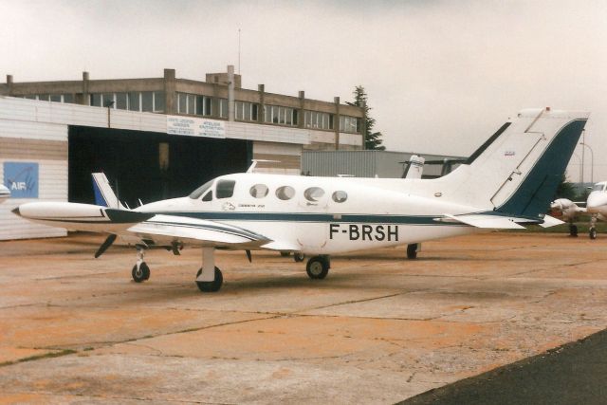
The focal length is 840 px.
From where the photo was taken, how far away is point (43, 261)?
2586cm

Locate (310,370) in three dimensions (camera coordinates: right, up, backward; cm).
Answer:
(9, -201, -1012)

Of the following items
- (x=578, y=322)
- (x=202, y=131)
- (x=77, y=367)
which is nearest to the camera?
(x=77, y=367)

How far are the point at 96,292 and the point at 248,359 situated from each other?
27.2 feet

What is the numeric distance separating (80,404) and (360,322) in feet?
20.7

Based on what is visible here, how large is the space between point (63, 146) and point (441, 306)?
24.9m

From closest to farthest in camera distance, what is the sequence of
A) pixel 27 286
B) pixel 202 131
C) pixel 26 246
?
pixel 27 286 < pixel 26 246 < pixel 202 131

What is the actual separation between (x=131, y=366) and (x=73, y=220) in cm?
616

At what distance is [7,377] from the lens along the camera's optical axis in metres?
9.66

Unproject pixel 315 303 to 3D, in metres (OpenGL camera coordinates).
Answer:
(0.23, -1.95, -16.19)

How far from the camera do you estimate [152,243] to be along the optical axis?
60.5ft

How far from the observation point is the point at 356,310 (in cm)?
1520

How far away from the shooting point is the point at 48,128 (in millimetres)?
35906

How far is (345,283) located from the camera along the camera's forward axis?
65.5 feet

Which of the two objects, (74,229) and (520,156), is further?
(520,156)

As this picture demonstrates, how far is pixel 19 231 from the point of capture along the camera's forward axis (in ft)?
112

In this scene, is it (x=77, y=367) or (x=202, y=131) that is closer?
(x=77, y=367)

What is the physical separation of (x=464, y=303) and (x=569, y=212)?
28306 mm

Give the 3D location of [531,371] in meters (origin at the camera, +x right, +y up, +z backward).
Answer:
(2.68, -1.99, -9.93)

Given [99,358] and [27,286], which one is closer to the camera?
[99,358]

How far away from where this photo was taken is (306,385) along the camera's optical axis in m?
9.31

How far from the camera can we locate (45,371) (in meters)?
10.0

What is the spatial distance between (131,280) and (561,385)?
13535mm
